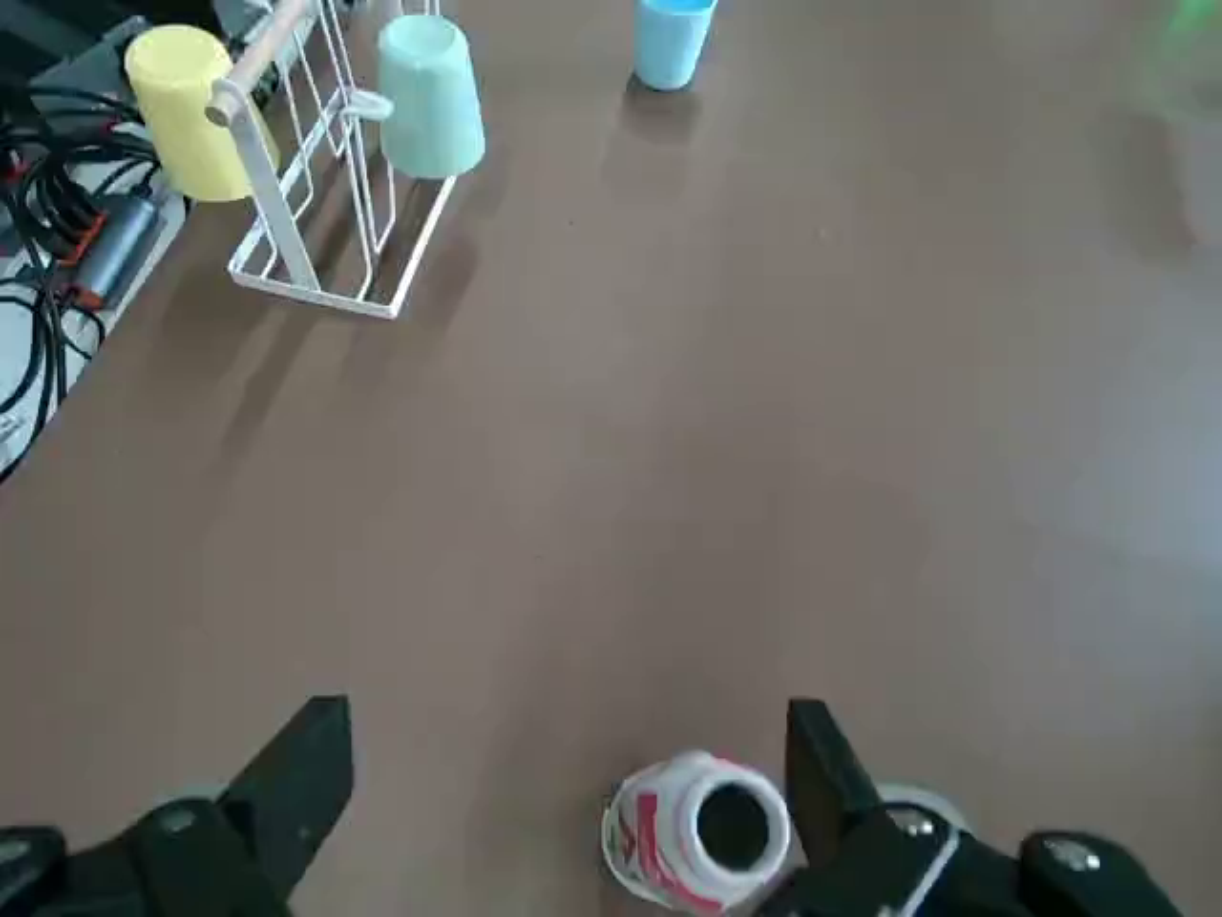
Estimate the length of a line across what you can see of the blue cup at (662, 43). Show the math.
True size ≈ 6.2 cm
Edges: (637, 43), (704, 45)
Size in pixels = √((704 − 637)² + (45 − 43)²) = 67 px
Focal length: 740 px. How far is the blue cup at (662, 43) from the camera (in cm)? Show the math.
Distance from the camera = focal length × true size ÷ size in pixels = 740 × 6.2 ÷ 67 = 68.5 cm
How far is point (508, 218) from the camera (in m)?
0.627
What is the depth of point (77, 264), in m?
0.544
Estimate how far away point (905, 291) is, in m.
0.632
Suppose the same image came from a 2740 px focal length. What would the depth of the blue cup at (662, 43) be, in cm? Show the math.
Distance from the camera = focal length × true size ÷ size in pixels = 2740 × 6.2 ÷ 67 = 253.6 cm
